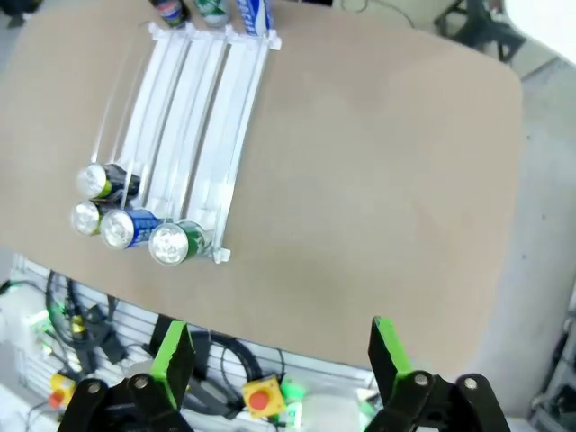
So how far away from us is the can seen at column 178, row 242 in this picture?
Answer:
roughly 0.376 m
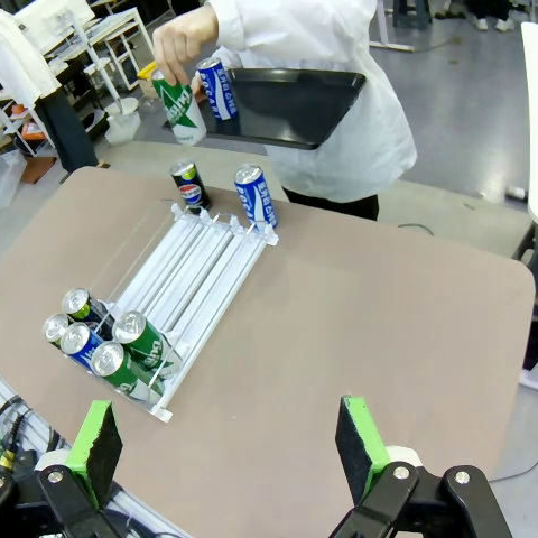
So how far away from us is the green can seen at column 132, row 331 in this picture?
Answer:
roughly 0.537 m
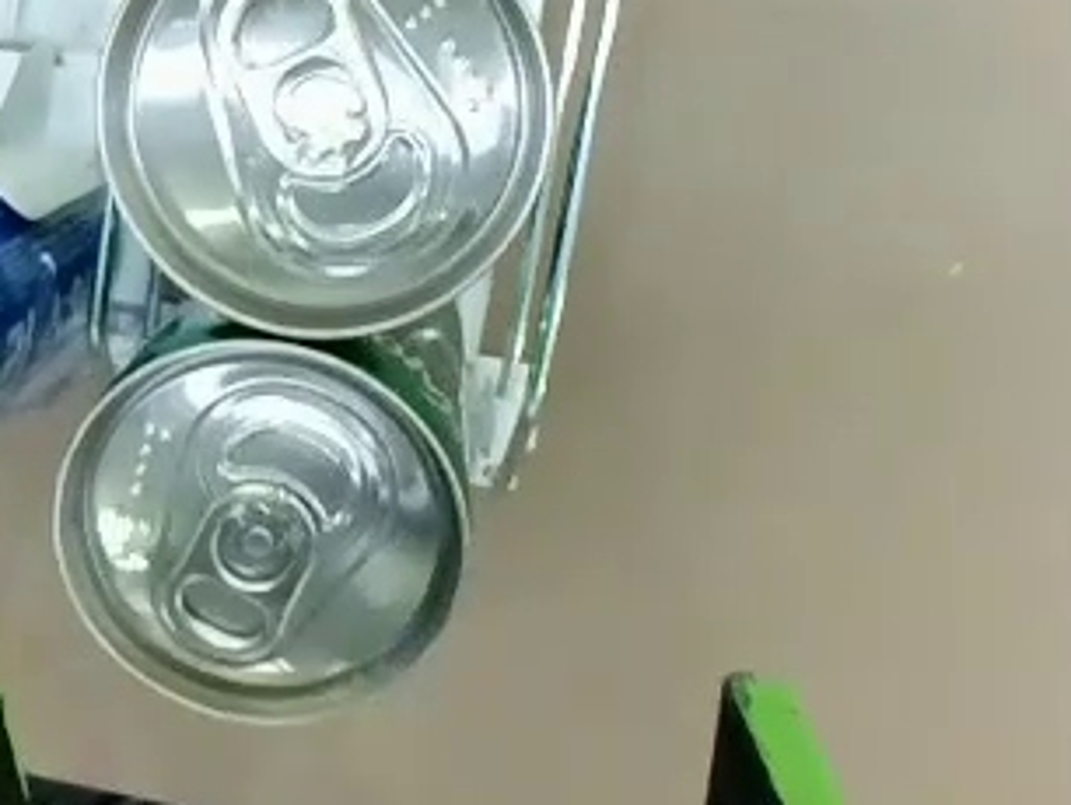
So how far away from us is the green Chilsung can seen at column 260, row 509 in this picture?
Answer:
roughly 0.151 m
